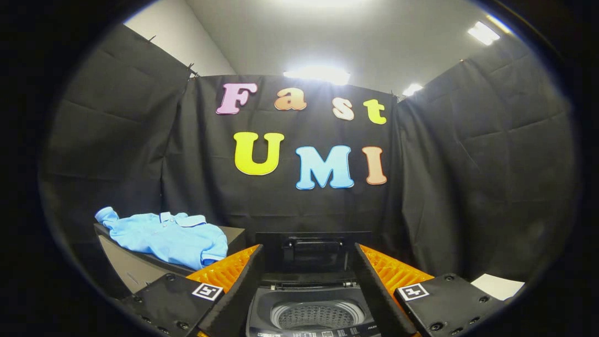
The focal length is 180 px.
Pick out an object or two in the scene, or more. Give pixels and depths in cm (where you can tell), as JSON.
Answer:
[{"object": "blue clothes", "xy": [168, 238], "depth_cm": 26.0}, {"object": "table", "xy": [138, 271]}, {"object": "washing machine", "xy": [312, 323]}]

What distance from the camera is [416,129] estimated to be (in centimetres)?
108.6

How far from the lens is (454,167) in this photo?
2.413ft

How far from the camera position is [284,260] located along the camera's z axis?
0.460 meters

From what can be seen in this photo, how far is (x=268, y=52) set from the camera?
2.307m

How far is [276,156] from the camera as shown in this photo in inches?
44.58

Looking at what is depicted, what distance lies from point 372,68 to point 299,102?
7.100ft

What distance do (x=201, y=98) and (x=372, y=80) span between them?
2.874 meters

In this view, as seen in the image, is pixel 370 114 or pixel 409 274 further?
pixel 370 114

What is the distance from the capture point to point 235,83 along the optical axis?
121.8 centimetres

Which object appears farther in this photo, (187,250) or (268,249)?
(268,249)

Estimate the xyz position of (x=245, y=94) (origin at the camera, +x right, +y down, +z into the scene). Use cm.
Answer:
(-41.6, -64.2, 121.2)

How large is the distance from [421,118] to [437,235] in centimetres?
92.7

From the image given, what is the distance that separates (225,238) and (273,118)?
1.025 m

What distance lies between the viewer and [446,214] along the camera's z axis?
2.359 ft

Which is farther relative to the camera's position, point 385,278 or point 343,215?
point 343,215

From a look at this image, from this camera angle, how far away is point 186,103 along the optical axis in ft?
3.438

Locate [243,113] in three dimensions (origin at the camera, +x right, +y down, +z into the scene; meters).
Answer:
(-0.400, -0.448, 1.185)
